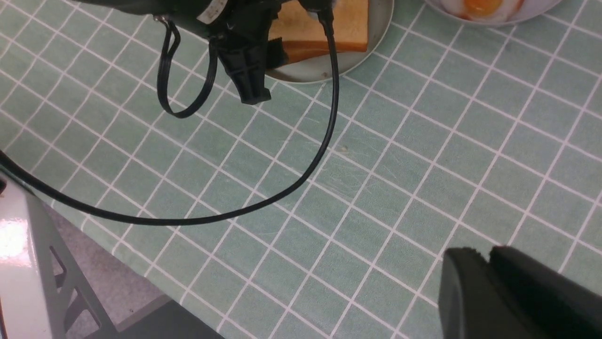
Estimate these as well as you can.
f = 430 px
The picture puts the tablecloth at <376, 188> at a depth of 439 mm.
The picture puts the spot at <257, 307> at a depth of 427 mm.
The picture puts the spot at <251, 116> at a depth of 484 mm.
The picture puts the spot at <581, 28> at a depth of 450 mm.
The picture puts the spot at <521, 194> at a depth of 415 mm.
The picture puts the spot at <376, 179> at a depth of 441 mm.
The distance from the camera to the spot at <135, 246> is 465 mm.
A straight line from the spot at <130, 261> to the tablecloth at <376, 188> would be 276 mm long.
